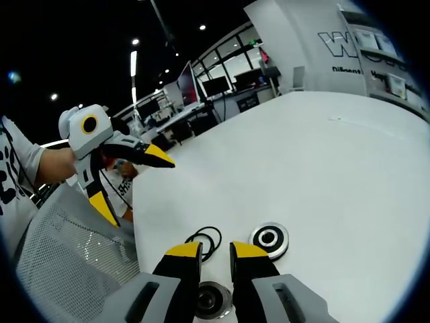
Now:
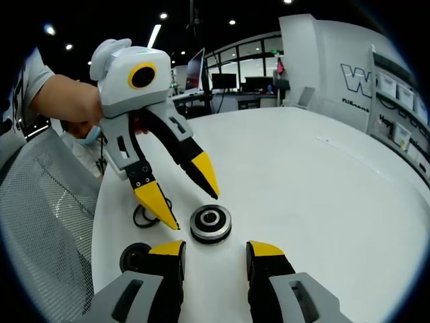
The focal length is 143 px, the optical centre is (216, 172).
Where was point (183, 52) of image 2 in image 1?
[167, 71]
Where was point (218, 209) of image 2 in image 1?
[272, 227]
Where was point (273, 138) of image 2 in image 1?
[289, 132]
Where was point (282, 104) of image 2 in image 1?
[279, 92]
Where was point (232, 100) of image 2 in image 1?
[231, 102]
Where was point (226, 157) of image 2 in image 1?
[255, 166]
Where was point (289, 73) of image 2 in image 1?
[274, 58]
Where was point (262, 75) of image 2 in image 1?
[249, 68]
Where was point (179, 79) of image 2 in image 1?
[172, 97]
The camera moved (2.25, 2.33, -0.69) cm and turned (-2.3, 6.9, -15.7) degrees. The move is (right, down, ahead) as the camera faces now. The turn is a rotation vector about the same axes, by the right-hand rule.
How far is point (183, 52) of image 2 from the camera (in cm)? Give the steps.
In image 1: (167, 71)
Lens distortion: too large to triangulate
Estimated depth ≈ 320.1 cm
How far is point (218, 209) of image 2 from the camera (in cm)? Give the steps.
In image 1: (272, 227)
Lens distortion: too large to triangulate
Estimated depth ≈ 14.5 cm
